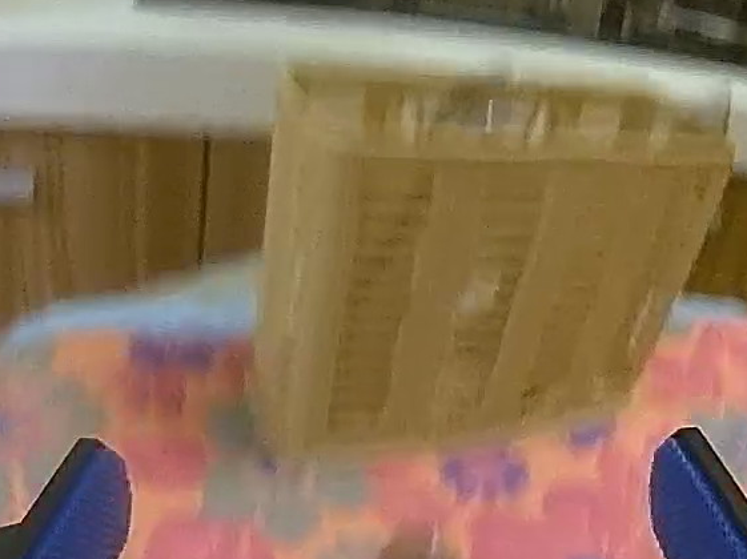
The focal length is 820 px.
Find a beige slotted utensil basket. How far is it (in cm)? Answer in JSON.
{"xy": [477, 252], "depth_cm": 29.3}
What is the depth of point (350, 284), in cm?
28.5
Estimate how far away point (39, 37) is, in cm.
41.1
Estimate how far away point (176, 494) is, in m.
0.294
